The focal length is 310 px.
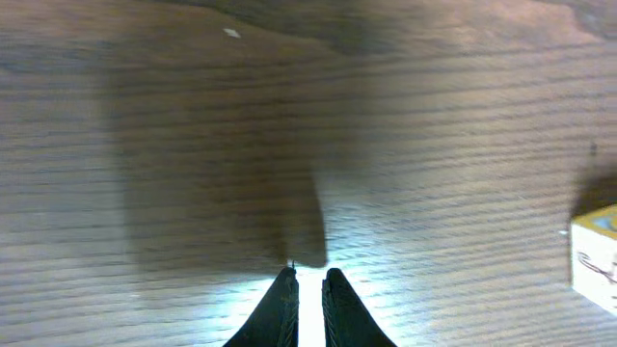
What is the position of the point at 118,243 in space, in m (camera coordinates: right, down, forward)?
(-0.057, 0.020, 0.091)

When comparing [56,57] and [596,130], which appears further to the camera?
[596,130]

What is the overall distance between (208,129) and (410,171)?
0.063 metres

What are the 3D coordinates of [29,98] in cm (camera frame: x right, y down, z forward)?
(-7.2, -1.9, 7.9)

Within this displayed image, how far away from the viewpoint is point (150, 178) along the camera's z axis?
8.9 centimetres

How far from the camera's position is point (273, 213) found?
9.7 cm

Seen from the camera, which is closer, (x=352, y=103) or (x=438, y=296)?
(x=352, y=103)

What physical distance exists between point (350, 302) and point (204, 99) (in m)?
0.064

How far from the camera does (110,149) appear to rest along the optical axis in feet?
0.280

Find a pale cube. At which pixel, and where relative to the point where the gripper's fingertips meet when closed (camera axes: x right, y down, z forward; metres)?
(597, 259), offset (0.100, -0.004, 0.012)

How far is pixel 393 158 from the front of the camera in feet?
0.325

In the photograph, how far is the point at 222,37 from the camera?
8.3 cm

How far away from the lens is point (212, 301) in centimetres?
10.0

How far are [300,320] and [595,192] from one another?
117 millimetres

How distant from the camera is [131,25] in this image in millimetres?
79

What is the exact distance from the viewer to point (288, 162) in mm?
94

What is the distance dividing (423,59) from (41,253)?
4.91 inches
